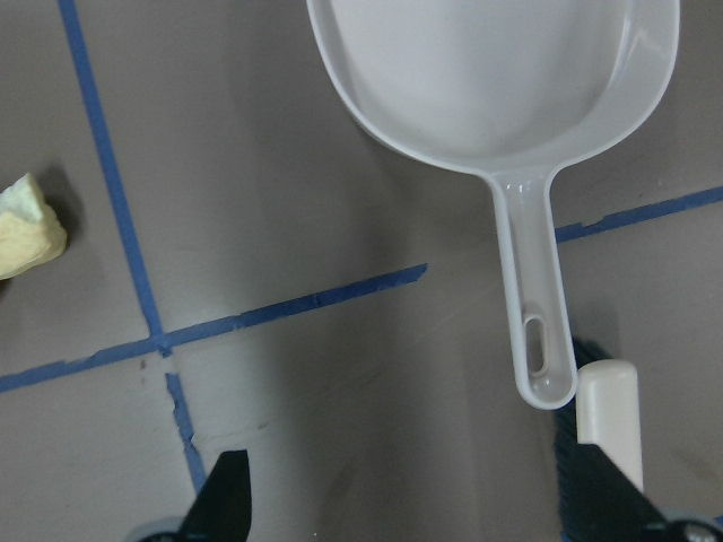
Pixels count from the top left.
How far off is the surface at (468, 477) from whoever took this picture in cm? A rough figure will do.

37

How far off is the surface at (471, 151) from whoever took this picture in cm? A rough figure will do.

35

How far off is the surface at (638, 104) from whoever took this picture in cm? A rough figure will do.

31

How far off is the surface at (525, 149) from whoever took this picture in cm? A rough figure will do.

35

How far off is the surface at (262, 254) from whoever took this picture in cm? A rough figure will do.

35

